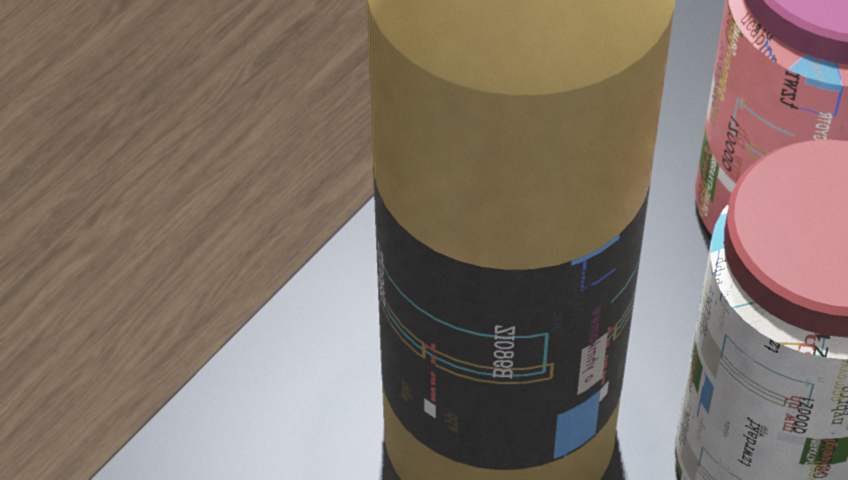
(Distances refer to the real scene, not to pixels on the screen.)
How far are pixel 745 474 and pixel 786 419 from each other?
0.041m

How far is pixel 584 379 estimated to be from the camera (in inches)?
24.92

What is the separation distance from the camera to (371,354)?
74.2 cm

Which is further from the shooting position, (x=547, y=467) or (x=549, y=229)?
(x=547, y=467)

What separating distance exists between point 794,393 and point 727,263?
0.154ft

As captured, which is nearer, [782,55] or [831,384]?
[831,384]

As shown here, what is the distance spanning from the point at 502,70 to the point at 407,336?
0.469 feet

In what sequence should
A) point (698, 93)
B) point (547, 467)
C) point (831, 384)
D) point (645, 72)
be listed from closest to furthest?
point (645, 72) < point (831, 384) < point (547, 467) < point (698, 93)

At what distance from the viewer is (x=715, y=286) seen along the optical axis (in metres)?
0.610

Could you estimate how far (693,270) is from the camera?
0.767m

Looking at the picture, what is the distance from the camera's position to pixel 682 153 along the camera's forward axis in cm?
80.6

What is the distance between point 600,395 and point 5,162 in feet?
4.567

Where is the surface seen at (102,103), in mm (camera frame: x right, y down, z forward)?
(-338, -143, 1998)

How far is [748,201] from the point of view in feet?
1.973

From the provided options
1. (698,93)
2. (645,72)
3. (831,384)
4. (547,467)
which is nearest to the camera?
(645,72)

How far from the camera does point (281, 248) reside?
187.6 centimetres

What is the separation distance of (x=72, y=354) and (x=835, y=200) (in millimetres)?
1290

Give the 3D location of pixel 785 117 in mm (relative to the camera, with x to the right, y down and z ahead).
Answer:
(131, -44, 690)

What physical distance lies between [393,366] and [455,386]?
3.3 centimetres

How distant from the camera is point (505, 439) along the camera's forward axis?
25.48 inches

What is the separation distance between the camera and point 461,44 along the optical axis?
510 mm

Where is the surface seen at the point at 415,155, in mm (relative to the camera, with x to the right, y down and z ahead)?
(-2, -24, 549)
